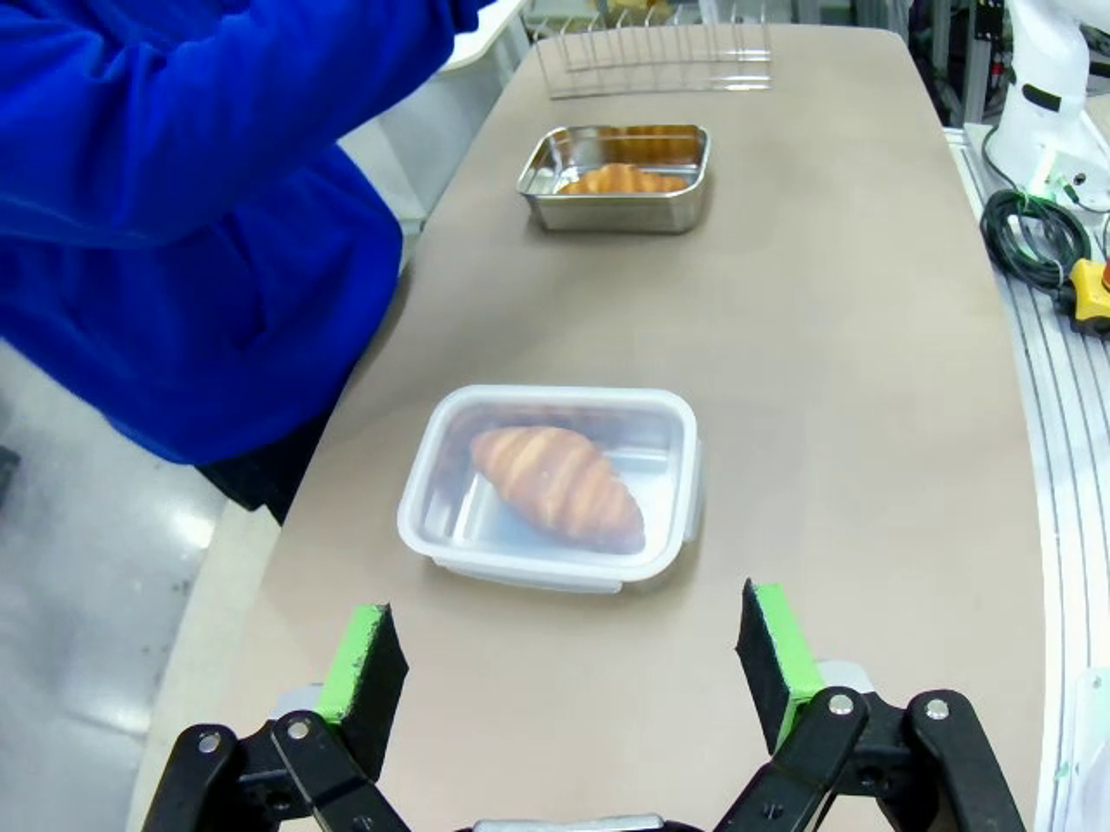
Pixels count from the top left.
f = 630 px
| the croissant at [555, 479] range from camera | 42cm. |
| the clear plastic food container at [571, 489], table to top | 6cm. |
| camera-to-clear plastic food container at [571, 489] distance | 42cm. |
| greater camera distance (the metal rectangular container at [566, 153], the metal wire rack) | The metal wire rack. |
